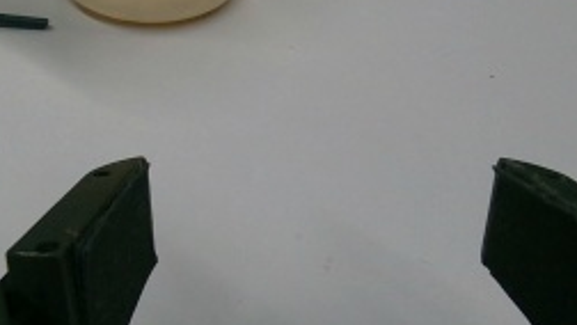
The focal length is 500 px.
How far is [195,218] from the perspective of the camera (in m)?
0.179

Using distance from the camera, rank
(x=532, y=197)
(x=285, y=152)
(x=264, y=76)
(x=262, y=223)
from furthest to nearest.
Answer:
(x=264, y=76) > (x=285, y=152) > (x=262, y=223) > (x=532, y=197)

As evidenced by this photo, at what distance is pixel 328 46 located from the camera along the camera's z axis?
0.865 feet

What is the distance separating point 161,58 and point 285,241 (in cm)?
11.7

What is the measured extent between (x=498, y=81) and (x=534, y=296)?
0.642 feet

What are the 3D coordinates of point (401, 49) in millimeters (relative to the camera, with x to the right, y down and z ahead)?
(61, -61, 271)

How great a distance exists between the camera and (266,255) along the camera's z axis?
17.1cm

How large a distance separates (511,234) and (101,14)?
0.227 meters

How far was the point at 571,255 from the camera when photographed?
0.080 m

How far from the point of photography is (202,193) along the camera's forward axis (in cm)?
18.7

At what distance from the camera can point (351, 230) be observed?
0.603ft

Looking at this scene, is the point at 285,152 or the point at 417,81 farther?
the point at 417,81

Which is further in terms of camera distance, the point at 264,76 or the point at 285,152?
the point at 264,76

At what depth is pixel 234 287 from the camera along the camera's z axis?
162 mm

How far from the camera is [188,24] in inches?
10.34

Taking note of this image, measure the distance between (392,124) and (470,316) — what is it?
0.093 meters

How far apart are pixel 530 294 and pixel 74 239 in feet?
0.253

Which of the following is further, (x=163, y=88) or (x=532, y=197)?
(x=163, y=88)

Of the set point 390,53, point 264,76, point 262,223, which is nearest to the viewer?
point 262,223

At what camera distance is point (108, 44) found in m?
0.242

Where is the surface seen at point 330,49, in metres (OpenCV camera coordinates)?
(0.022, -0.059, 0.263)

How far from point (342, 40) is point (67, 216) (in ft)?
0.714

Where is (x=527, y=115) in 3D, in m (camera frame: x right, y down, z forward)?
(0.116, -0.023, 0.245)
